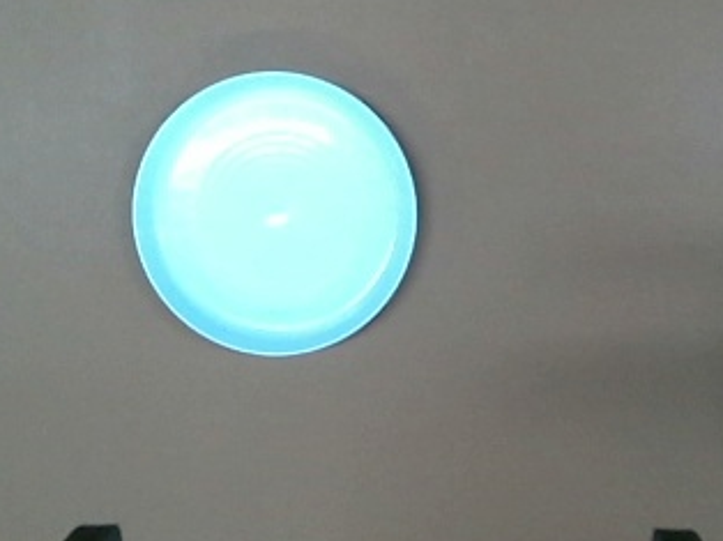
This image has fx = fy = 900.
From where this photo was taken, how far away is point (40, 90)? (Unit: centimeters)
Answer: That's 61.4 cm.
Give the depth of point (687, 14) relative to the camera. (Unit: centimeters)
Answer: About 57.1 cm from the camera.
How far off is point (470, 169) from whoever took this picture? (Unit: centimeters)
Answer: About 59.4 cm.
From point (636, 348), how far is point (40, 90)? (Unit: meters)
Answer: I get 0.438 m.
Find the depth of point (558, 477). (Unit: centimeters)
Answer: Point (558, 477) sits about 61.1 cm away.
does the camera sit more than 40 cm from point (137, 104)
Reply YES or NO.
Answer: YES.
